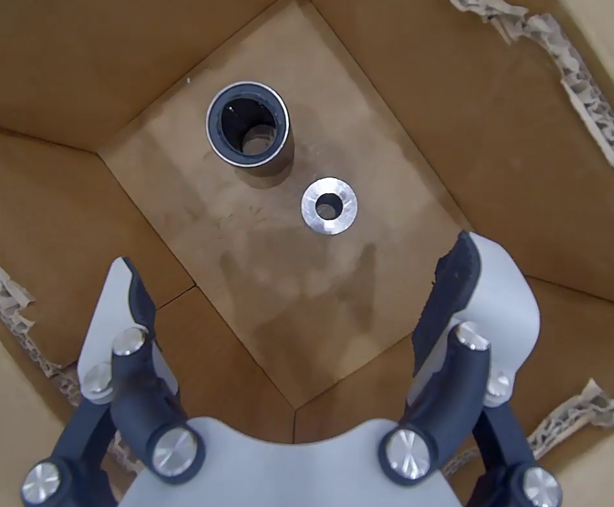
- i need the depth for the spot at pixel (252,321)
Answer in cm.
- Roughly 26.7cm from the viewpoint.
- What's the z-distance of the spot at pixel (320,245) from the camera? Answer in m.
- 0.257m.
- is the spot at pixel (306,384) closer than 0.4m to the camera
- yes
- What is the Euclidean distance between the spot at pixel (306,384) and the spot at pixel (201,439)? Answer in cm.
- Looks like 22.8cm.
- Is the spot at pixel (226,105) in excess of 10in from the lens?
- no
